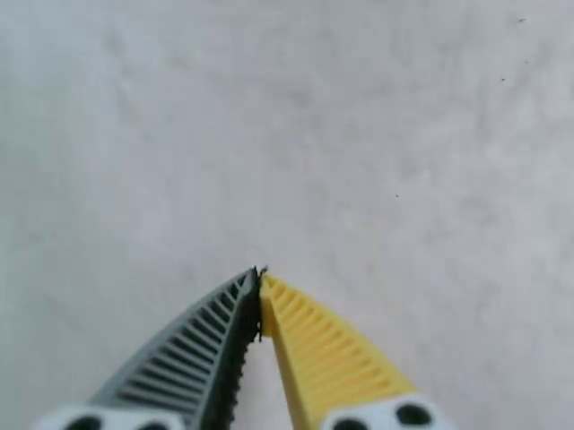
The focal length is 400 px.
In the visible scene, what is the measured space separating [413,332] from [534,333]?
0.039m

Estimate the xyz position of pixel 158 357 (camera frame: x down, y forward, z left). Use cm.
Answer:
(3.2, 9.2, 3.0)

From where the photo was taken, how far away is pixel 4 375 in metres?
0.138

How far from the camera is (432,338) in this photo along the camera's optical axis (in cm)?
13.5

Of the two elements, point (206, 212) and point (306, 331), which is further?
point (206, 212)

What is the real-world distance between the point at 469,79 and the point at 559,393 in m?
0.111

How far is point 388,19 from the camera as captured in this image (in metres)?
0.154

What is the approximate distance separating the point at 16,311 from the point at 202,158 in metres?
0.084

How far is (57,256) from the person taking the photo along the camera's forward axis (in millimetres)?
144

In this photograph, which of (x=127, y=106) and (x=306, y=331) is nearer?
(x=306, y=331)

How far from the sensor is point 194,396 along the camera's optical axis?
8.3 centimetres

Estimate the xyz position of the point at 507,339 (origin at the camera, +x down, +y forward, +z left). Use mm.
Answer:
(40, 134, -72)

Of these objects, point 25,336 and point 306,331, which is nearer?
point 306,331

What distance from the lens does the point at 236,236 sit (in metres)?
0.143

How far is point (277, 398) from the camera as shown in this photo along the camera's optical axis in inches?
5.27

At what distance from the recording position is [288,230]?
143 millimetres

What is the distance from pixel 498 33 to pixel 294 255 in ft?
0.367

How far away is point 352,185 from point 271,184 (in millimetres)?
29

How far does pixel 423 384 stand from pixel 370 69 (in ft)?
0.367

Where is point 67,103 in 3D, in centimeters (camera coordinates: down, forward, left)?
(-4.3, 15.3, 8.3)

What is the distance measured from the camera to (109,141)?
5.91 inches
